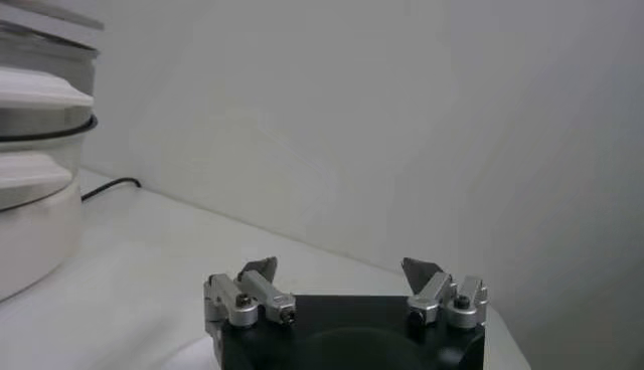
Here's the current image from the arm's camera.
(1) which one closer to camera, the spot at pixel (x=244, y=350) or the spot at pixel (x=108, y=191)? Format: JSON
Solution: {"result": "spot at pixel (x=244, y=350)"}
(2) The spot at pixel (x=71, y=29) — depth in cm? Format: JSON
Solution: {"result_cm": 56.2}
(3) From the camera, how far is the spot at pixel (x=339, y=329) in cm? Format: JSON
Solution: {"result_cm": 14.3}
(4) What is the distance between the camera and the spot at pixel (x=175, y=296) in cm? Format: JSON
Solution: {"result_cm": 34.7}
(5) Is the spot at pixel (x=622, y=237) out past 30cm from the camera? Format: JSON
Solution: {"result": true}
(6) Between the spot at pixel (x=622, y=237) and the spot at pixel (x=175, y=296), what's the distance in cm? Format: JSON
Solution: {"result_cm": 60.2}
